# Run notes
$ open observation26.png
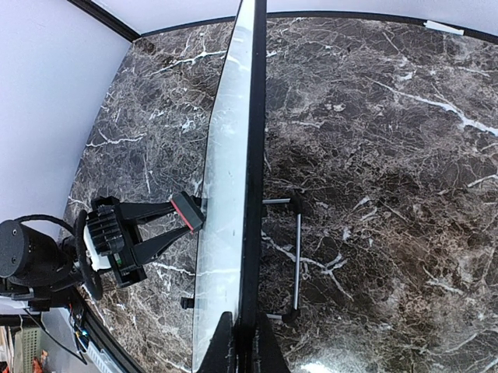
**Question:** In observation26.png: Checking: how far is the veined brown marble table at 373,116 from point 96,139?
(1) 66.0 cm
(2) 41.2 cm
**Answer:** 1

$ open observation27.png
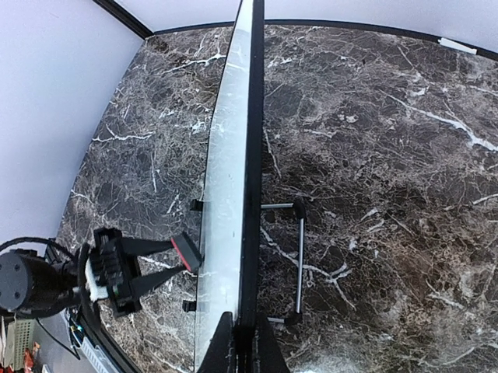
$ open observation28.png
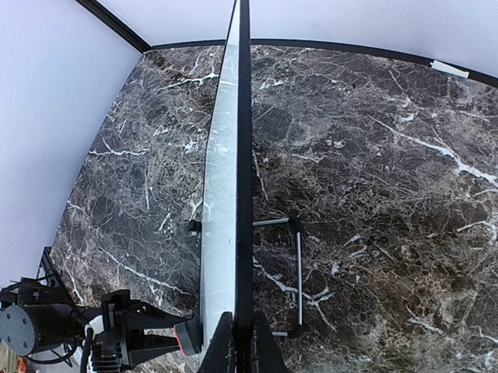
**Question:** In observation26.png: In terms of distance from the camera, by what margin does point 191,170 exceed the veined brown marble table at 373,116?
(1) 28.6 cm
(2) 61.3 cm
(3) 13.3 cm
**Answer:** 3

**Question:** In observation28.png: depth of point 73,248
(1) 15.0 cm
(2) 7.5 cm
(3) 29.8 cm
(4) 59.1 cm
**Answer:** 4

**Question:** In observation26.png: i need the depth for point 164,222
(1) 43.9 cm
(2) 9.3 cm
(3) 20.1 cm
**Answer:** 1

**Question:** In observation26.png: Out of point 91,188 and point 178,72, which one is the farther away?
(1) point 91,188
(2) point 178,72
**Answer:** 1

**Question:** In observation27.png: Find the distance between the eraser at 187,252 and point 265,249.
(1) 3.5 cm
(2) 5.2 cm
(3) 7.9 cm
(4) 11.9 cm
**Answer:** 4

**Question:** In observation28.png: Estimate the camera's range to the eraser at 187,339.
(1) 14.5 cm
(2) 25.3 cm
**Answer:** 2

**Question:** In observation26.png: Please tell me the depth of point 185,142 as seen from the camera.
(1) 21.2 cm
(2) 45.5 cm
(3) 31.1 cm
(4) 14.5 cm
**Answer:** 2

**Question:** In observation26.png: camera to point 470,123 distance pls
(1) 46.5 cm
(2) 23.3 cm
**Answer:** 2

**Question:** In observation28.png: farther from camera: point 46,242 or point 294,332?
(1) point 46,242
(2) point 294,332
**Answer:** 1

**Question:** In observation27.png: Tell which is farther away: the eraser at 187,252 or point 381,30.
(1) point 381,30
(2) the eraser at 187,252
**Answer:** 1

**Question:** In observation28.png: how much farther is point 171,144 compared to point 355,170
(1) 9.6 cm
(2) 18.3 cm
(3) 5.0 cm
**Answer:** 2

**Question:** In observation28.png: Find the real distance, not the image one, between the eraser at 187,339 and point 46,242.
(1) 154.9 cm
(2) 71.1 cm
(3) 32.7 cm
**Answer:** 2

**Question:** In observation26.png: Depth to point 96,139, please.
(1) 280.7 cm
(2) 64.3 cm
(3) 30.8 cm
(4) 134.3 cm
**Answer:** 2

